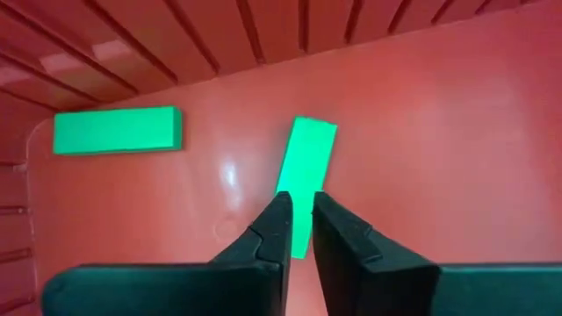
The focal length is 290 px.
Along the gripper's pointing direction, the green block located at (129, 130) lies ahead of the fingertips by 9.1 centimetres.
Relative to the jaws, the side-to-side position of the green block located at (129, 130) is 11.1 centimetres to the left.
